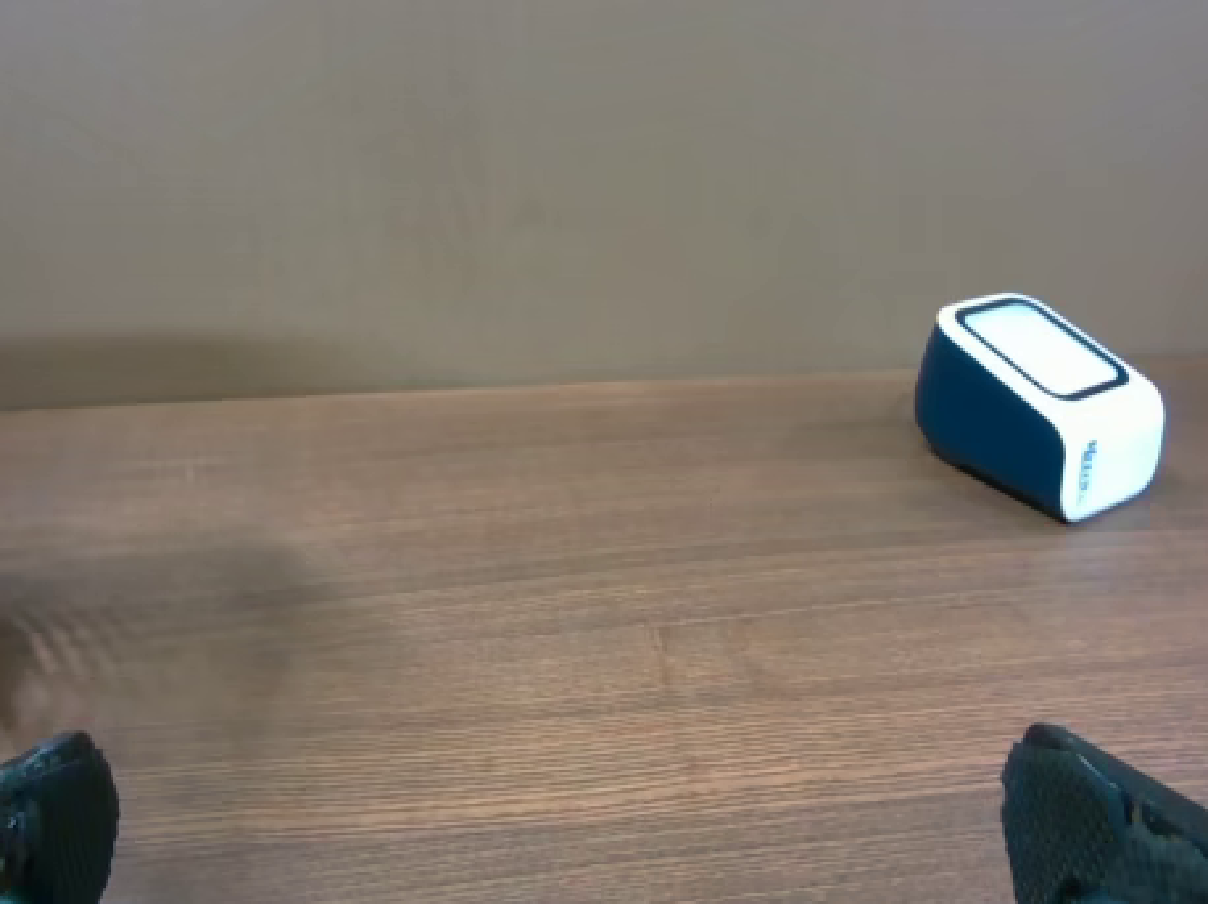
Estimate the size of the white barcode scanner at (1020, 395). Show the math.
Real span: about 13.7 cm
Edges: (927, 349), (1156, 463)
Span in pixels = sqrt((1156 - 927)^2 + (463 - 349)^2) = 256 px
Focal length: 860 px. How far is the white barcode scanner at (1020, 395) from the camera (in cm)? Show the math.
Depth = focal length * real span / span in pixels = 860 * 13.7 / 256 = 46.0 cm
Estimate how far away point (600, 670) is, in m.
0.369
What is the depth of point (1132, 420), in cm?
45.3
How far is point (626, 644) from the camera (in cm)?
38.4
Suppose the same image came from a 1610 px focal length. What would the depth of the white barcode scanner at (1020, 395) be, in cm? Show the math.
Depth = focal length * real span / span in pixels = 1610 * 13.7 / 256 = 86.2 cm
